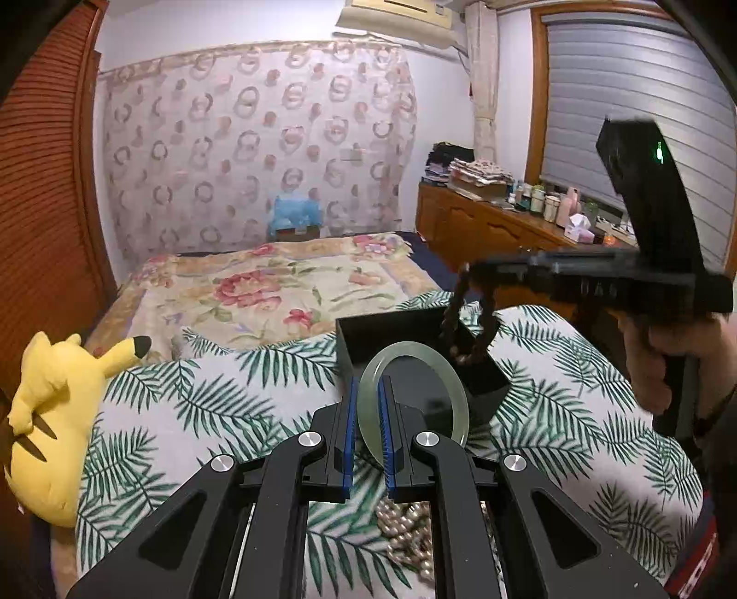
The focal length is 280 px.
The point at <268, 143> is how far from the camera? 158.6 cm
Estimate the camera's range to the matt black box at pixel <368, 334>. 29.6 cm
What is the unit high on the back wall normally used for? Cooling
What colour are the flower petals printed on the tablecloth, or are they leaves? Leaves
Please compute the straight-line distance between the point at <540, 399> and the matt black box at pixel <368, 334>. 21.3 cm
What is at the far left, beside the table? It is a yellow plush toy.
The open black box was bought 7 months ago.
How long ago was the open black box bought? 7 months ago
